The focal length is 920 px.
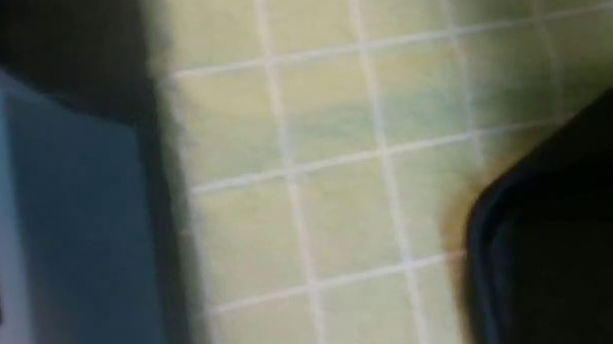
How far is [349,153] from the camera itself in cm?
33.8

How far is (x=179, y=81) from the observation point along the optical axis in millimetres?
341

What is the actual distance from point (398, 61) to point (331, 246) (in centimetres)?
7.5

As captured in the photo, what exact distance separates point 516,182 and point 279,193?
8.5 cm

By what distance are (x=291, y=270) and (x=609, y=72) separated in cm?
14.5

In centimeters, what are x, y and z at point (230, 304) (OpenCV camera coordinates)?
(-2.6, 4.5, 32.5)

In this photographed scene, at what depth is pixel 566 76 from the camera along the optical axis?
347 millimetres

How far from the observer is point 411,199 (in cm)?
33.5

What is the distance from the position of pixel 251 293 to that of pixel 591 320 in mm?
124

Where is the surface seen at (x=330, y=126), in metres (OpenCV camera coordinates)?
(0.009, -0.017, 0.339)

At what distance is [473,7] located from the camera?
351mm

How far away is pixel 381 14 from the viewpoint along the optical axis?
34.9 centimetres

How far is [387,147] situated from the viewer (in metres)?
0.339

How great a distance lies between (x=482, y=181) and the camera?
33.9 centimetres

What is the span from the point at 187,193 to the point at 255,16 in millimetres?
71

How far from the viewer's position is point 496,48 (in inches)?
13.70

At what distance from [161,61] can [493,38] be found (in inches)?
4.91

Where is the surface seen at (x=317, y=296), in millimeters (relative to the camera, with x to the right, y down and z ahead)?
(4, 44, 327)
